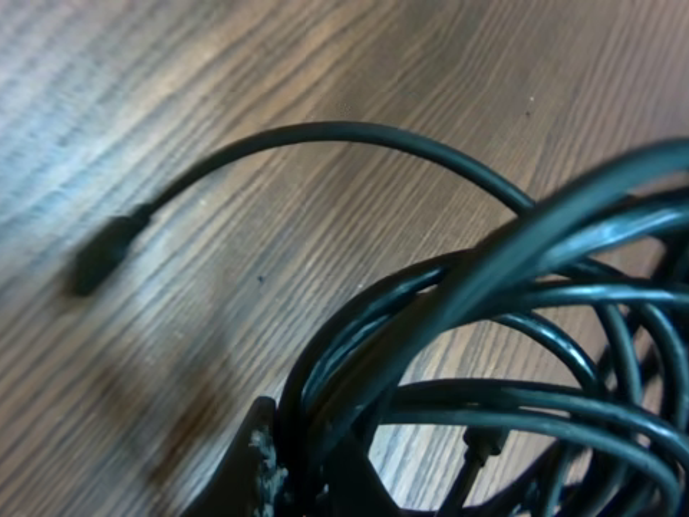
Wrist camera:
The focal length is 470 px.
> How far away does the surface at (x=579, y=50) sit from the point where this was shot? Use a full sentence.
The surface at (x=579, y=50) sits 29.9 centimeters from the camera.
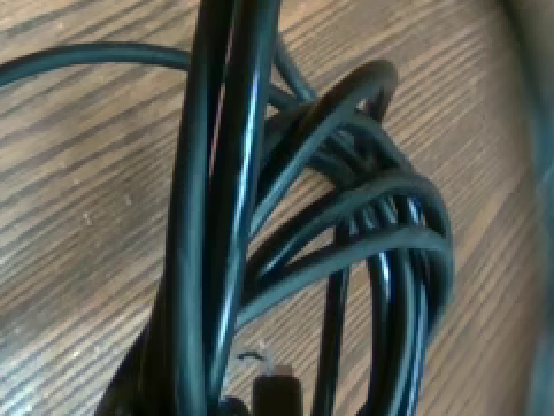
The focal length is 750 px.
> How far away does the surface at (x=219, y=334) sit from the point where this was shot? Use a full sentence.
The surface at (x=219, y=334) sits 8.4 centimeters from the camera.
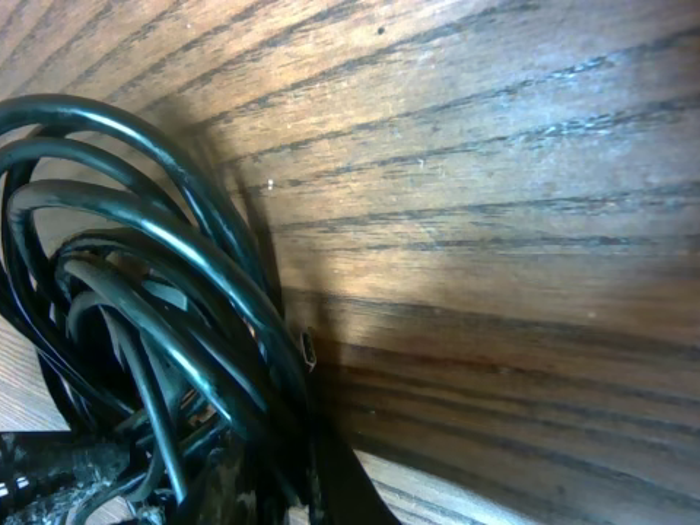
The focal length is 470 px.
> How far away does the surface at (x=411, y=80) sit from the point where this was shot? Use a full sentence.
The surface at (x=411, y=80) sits 6.7 centimeters from the camera.
